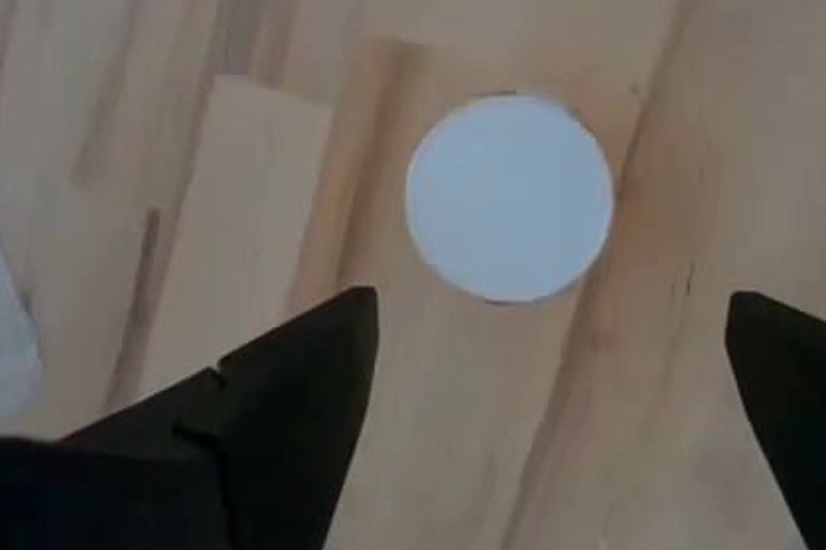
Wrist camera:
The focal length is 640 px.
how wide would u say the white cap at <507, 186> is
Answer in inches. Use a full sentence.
The breadth of the white cap at <507, 186> is about 1.7 inches.
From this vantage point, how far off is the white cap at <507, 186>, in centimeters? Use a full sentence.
Relative to the camera, the white cap at <507, 186> sits at a depth of 13.8 centimeters.
